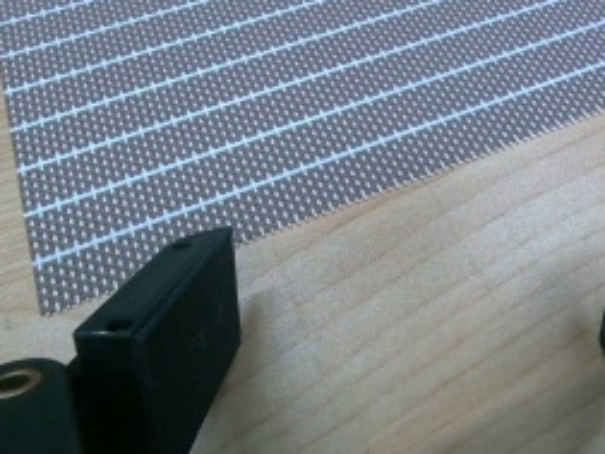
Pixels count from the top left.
how far away is pixel (442,241) from the camera in this shot
I need it in centimetres. Answer: 10.8
how far away is pixel (361,407) from the camera in this shot
I need it in centimetres. Answer: 9.5
how far away is pixel (322,426) from the camera in this shot
I need it in centimetres. Answer: 9.4
